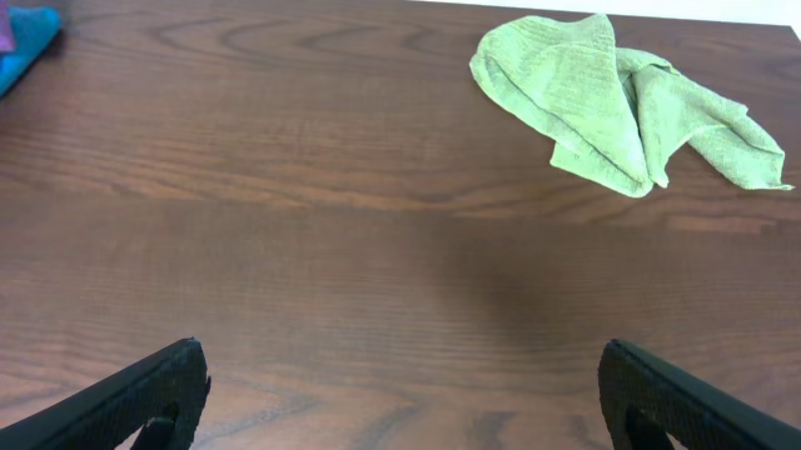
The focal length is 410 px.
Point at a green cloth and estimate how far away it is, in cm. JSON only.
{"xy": [602, 95], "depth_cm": 42.4}
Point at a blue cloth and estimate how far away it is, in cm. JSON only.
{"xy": [34, 20], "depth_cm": 48.8}
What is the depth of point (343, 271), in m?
0.38
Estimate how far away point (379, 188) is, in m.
0.42
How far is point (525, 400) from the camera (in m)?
0.33
